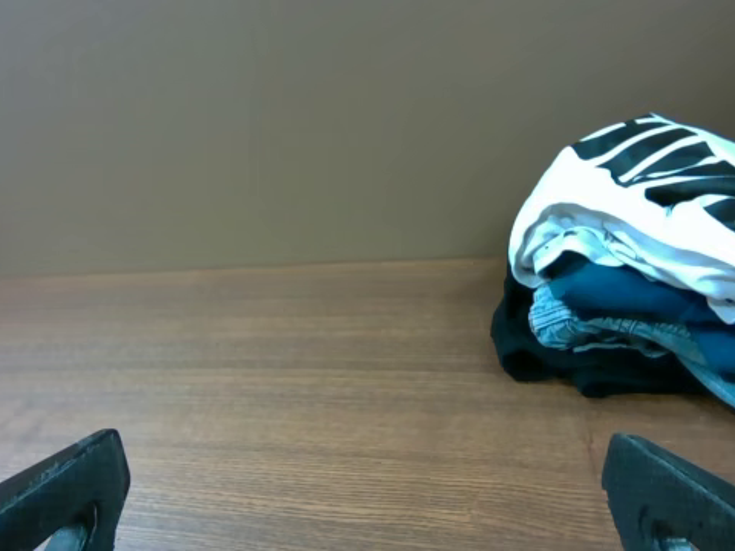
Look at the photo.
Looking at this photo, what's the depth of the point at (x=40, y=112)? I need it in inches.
24.3
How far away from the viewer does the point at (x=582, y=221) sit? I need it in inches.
14.3
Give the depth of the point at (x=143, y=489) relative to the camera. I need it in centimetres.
34.5
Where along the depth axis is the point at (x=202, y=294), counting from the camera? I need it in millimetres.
624
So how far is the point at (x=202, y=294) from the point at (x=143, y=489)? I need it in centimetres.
30.9
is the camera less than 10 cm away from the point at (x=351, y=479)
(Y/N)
N
